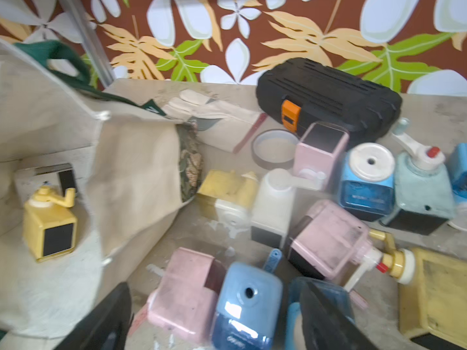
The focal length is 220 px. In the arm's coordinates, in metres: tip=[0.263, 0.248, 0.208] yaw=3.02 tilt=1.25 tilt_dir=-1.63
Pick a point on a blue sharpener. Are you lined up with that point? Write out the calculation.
Blue sharpener: at (243, 310)
Spot straight below the gripper: (240, 348)
Gap right in the picture: about 0.005 m
Gap up in the picture: about 0.024 m
Picture right, in the arm's axes = (cos(yaw), sin(yaw)) = (cos(3.02), sin(3.02)) = (-0.993, 0.121)
Picture up, in the arm's axes = (-sin(yaw), cos(yaw)) = (-0.121, -0.993)
Move = gap right * picture right + gap up * picture up = 0.005 * (-0.993, 0.121) + 0.024 * (-0.121, -0.993) = (-0.008, -0.023) m
New position = tip + move = (0.263, 0.248) + (-0.008, -0.023) = (0.255, 0.225) m
Length of the move = sqrt((-0.008)^2 + (-0.023)^2) = 0.024 m
Lined up (within 0.02 m)? 0.024 >= 0.02, so no
